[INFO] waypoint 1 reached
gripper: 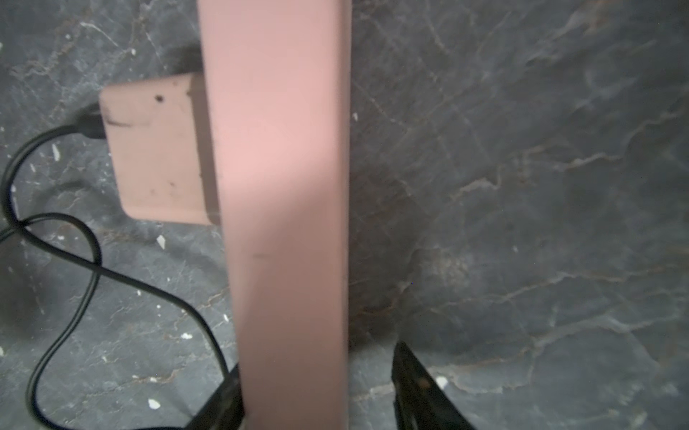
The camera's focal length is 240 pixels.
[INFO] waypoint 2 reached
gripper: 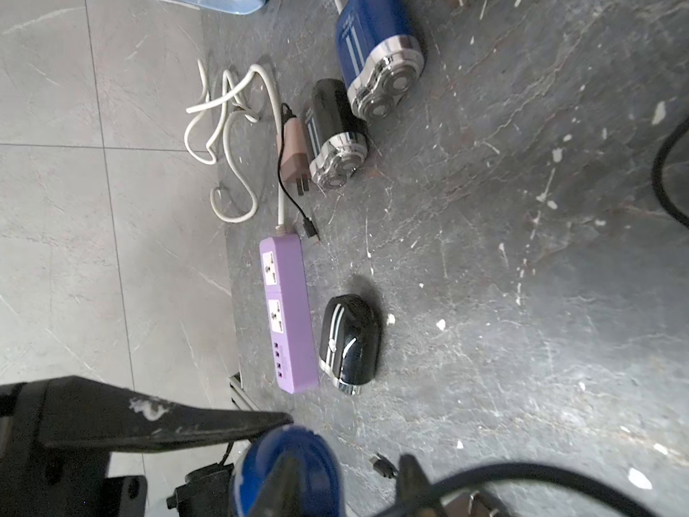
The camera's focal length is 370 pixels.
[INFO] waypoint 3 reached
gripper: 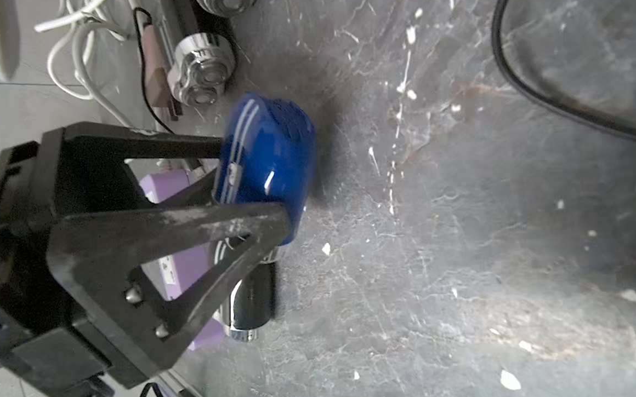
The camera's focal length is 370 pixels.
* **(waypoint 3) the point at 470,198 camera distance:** 0.135 meters.
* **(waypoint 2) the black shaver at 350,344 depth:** 0.282 meters.
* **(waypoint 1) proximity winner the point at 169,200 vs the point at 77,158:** The point at 169,200.
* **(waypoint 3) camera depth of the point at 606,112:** 0.097 meters.
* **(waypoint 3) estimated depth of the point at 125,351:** 0.139 meters.
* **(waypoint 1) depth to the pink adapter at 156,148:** 0.075 meters.
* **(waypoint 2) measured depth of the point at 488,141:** 0.195 meters.
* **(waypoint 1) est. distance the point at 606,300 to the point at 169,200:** 0.154 meters.
